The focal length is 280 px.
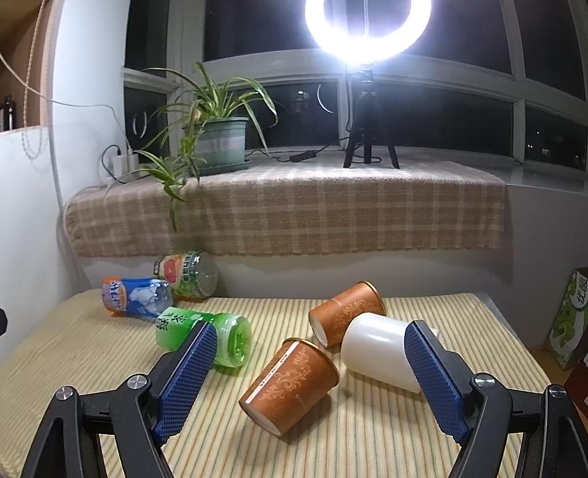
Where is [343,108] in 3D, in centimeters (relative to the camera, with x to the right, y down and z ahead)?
(19.9, -53.8, 106.5)

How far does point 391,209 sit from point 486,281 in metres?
0.26

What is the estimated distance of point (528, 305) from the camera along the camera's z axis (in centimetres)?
47.6

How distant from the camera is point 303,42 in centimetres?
98.2

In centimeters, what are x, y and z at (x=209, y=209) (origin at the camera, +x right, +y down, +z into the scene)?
(-14.6, -5.0, 46.8)

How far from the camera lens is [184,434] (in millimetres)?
221

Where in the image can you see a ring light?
[368, 9]

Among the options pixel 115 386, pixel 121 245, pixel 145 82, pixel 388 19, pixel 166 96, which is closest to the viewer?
pixel 115 386

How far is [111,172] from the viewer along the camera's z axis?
0.66 m

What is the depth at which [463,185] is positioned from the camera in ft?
1.32

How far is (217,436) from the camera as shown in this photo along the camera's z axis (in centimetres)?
22.2

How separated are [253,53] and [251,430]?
48.92 inches

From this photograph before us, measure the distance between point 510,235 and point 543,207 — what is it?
102 mm

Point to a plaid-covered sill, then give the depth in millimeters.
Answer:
(294,209), 450 millimeters

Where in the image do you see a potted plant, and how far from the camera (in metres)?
(220, 145), 0.550 metres

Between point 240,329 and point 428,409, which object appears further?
point 240,329

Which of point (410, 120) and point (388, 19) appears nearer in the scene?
point (388, 19)

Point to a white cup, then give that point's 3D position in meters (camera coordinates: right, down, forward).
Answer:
(378, 351), at (0.084, 0.113, 0.258)

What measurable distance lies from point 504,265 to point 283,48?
112.6 cm

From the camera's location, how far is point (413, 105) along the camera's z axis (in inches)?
41.17

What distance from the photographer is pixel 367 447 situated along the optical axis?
20.2 cm
